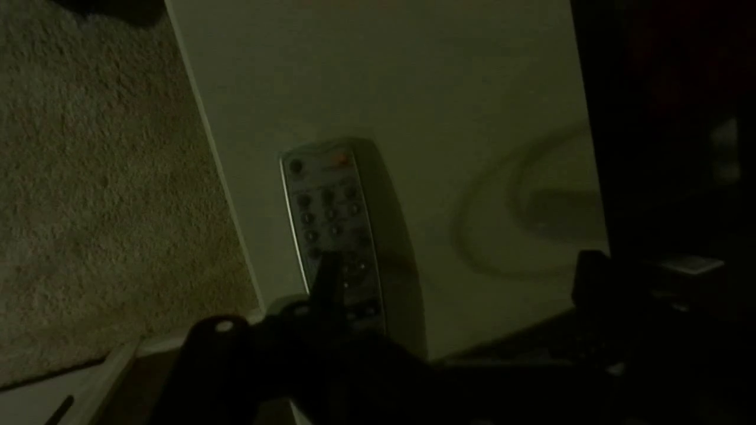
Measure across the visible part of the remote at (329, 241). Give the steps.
Physical size ≈ 4.5 cm
Edges: (295, 248), (371, 233)
Size in pixels = √((371 - 295)² + (248 - 233)²) = 77 px
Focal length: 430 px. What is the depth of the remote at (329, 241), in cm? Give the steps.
Distance from the camera = focal length · physical size / size in pixels = 430 · 4.5 / 77 = 25.1 cm
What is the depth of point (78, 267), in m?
0.894
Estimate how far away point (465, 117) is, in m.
0.290
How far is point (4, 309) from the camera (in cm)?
86.6
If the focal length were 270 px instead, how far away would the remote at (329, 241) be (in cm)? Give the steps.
Distance from the camera = focal length · physical size / size in pixels = 270 · 4.5 / 77 = 15.8 cm
